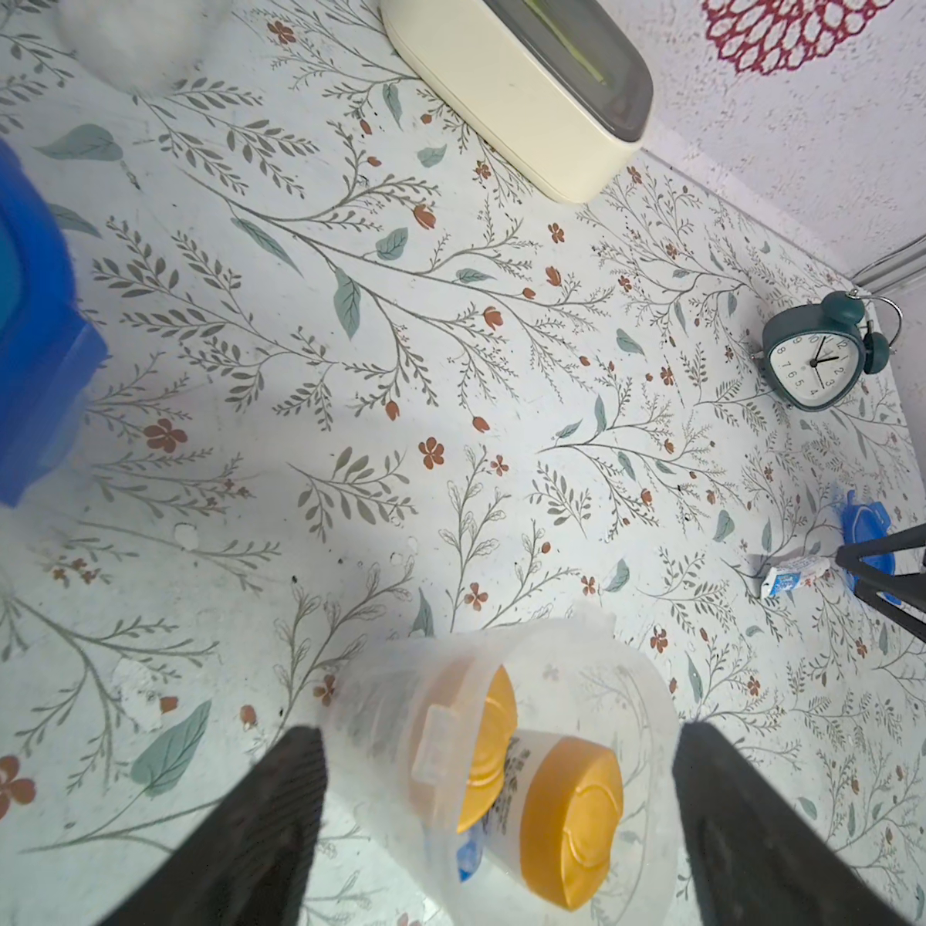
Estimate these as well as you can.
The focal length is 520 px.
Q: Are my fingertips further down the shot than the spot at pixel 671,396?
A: yes
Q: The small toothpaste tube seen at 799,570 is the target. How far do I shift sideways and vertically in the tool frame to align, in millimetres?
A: right: 247 / down: 194
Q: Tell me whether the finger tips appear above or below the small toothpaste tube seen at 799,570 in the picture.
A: below
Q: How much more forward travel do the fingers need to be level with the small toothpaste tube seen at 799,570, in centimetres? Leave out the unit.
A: 29.5
